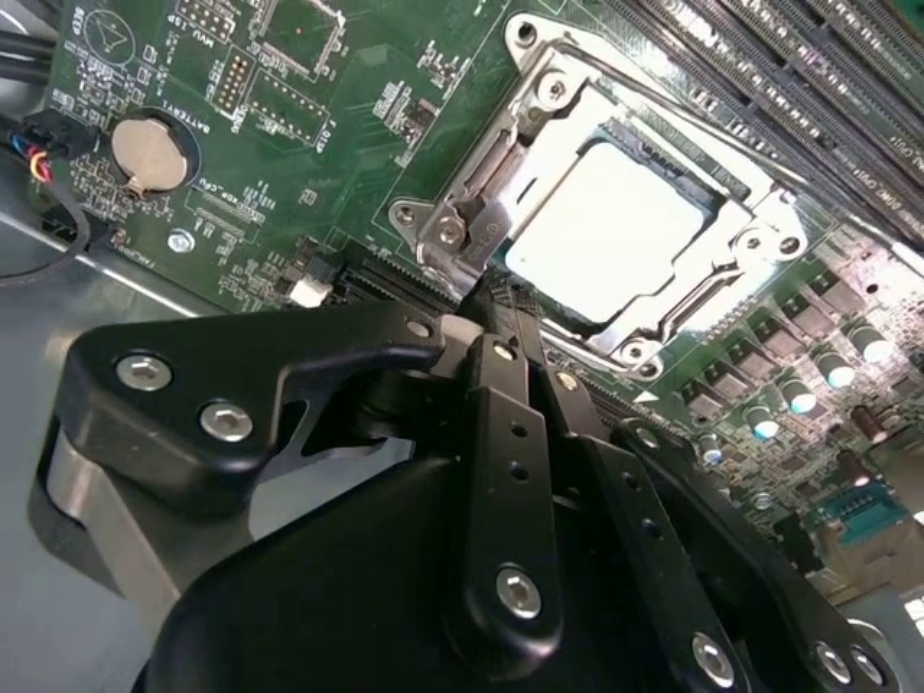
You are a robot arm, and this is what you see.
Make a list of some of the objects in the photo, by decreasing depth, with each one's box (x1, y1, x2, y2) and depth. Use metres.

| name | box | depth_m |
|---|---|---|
| cylindrical capacitor | [836, 450, 871, 488] | 0.202 |
| cylindrical capacitor | [699, 433, 723, 465] | 0.199 |
| black memory slot | [585, 380, 679, 442] | 0.196 |
| cylindrical capacitor | [850, 406, 888, 443] | 0.191 |
| cylindrical capacitor | [745, 406, 780, 440] | 0.191 |
| cylindrical capacitor | [781, 380, 817, 414] | 0.183 |
| cylindrical capacitor | [814, 352, 856, 388] | 0.176 |
| black memory slot | [335, 245, 456, 318] | 0.171 |
| cylindrical capacitor | [849, 325, 894, 364] | 0.169 |
| green motherboard | [49, 0, 924, 526] | 0.150 |
| black cable | [0, 116, 91, 290] | 0.147 |
| black memory slot | [606, 0, 921, 237] | 0.145 |
| black memory slot | [720, 0, 924, 183] | 0.138 |

